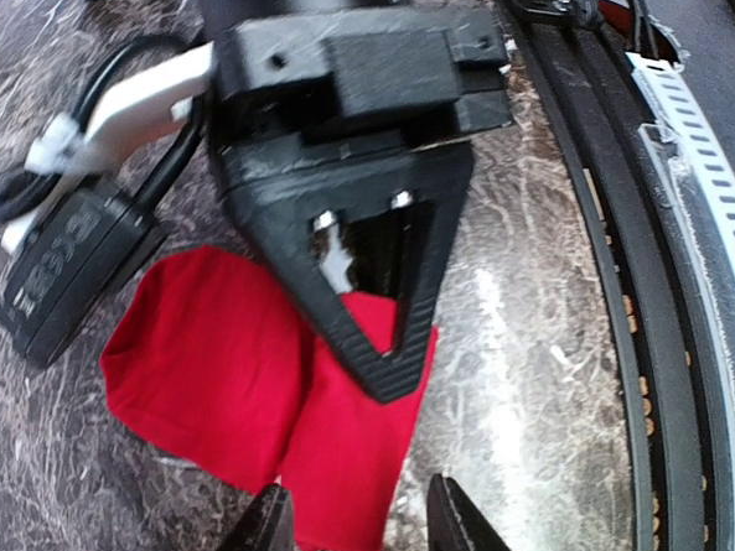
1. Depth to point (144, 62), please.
About 8.8 inches
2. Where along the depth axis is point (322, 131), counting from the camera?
About 3.5 inches
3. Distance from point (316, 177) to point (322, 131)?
About 0.4 inches
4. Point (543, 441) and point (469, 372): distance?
About 1.5 inches
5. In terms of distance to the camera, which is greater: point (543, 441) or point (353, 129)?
Point (543, 441)
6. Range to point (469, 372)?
About 5.9 inches
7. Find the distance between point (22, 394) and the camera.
About 5.6 inches
